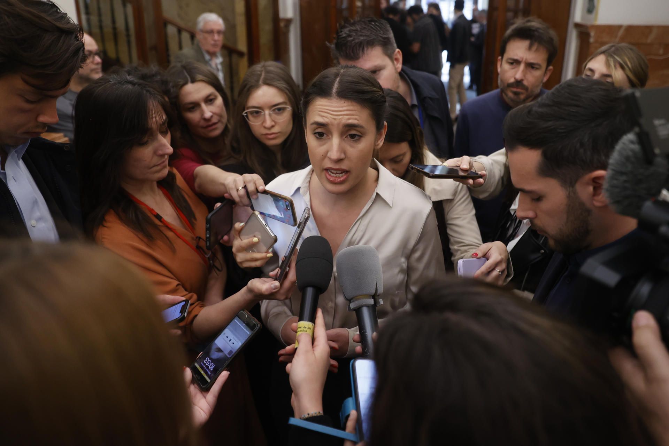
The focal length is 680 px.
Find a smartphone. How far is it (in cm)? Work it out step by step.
Location: (363, 392)
Opposite edges: (362, 358), (364, 439)
Size in pixels = √((364 − 362)² + (439 − 358)²) = 81 px
Actual size ≈ 11.7 cm
Depth = focal length × actual size ÷ size in pixels = 680 × 11.7 ÷ 81 = 98.2 cm
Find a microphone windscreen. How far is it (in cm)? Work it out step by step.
Location: (314, 264)
Opposite edges: (312, 286), (316, 236)
Size in pixels = √((316 − 312)² + (286 − 236)²) = 50 px
Actual size ≈ 8.9 cm
Depth = focal length × actual size ÷ size in pixels = 680 × 8.9 ÷ 50 = 121.0 cm
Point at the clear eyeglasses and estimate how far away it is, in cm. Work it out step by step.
Location: (273, 114)
Opposite edges: (244, 117), (290, 111)
Size in pixels = √((290 − 244)² + (117 − 111)²) = 46 px
Actual size ≈ 12.4 cm
Depth = focal length × actual size ÷ size in pixels = 680 × 12.4 ÷ 46 = 183.3 cm
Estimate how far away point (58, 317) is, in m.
0.750
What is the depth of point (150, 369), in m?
0.796
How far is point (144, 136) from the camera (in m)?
1.467
